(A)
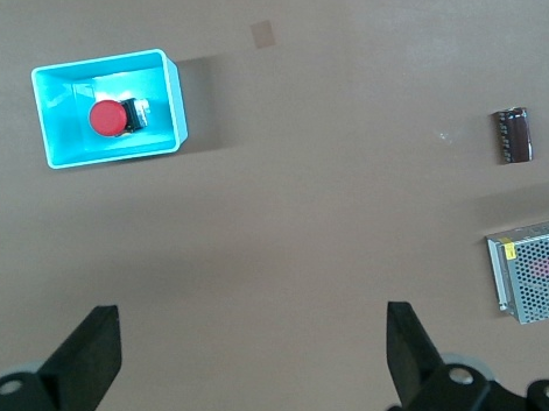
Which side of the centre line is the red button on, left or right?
Left
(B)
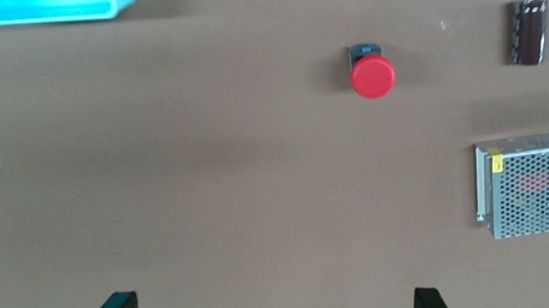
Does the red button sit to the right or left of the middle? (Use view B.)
Right
